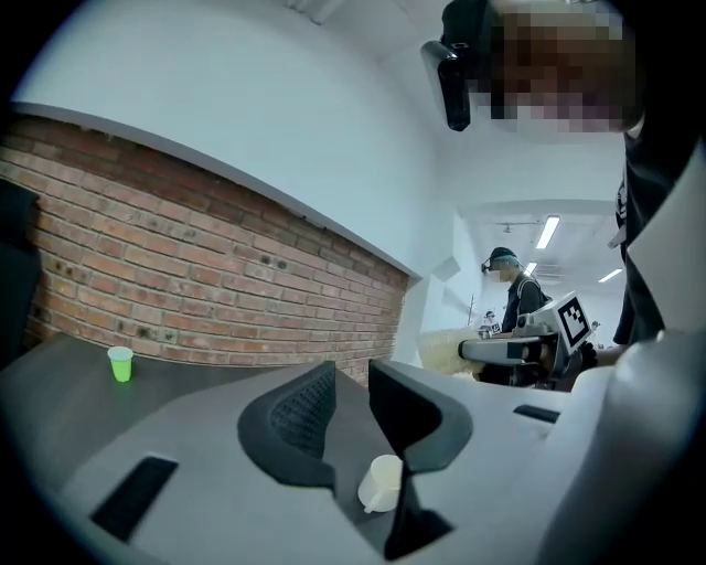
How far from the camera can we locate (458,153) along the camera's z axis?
1487mm

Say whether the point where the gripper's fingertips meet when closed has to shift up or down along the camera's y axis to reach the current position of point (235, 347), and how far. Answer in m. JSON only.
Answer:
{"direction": "down", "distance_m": 0.214}

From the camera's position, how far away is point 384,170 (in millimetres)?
946

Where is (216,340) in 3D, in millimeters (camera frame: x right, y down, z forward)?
(-540, 228, 536)

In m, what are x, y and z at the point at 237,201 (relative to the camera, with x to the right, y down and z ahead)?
(-0.464, -0.328, 0.556)

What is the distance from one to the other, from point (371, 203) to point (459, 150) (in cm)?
172.3

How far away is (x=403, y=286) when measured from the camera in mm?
1470

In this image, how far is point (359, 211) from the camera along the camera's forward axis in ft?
2.690

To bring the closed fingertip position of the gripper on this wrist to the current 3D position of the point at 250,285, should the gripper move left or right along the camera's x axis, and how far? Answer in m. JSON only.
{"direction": "left", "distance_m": 0.430}

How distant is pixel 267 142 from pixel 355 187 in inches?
18.05

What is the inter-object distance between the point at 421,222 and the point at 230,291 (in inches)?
56.97

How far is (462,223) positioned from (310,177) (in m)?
1.706

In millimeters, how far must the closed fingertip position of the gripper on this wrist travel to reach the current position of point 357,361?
1128

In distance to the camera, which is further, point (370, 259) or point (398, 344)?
point (398, 344)

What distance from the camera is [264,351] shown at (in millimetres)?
674

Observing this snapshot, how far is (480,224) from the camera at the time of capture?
270.4cm

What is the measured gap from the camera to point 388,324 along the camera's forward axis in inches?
53.56

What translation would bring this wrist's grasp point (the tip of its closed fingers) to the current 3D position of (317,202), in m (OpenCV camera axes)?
(-0.158, -0.389, 0.541)

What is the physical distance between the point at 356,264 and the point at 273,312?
1.875 ft

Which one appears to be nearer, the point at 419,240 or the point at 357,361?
the point at 357,361

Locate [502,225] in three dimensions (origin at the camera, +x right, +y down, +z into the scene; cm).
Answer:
(288.1, -110.9, 251.2)

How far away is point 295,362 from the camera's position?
2.573 ft

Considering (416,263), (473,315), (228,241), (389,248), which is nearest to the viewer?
(228,241)

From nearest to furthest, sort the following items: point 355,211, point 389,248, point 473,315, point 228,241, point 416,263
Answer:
point 228,241
point 355,211
point 389,248
point 416,263
point 473,315

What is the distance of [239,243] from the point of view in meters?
0.585

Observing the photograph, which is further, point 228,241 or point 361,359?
point 361,359

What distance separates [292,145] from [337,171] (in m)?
0.234
